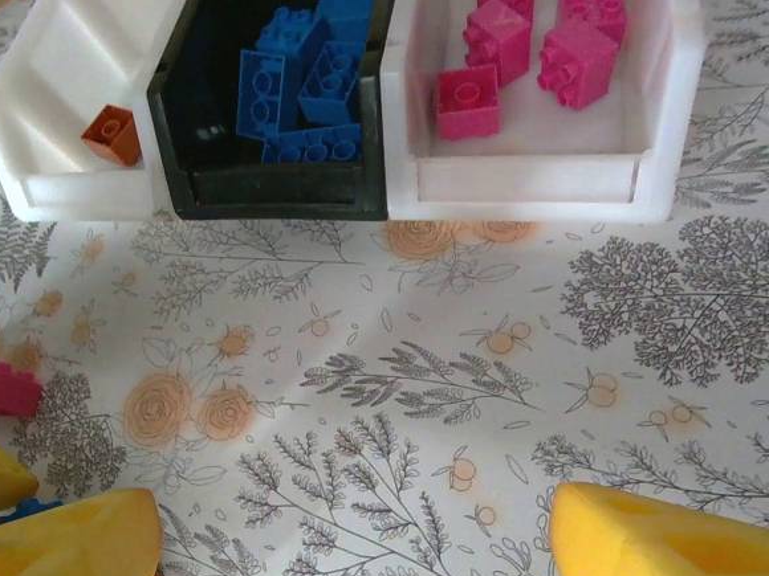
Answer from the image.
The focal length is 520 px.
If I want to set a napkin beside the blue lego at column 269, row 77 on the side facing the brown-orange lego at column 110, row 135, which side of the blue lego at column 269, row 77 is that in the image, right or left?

left

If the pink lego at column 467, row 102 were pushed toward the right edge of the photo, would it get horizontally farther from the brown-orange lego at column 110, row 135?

yes

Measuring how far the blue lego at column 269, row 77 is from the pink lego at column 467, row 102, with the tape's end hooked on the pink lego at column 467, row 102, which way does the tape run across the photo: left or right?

left

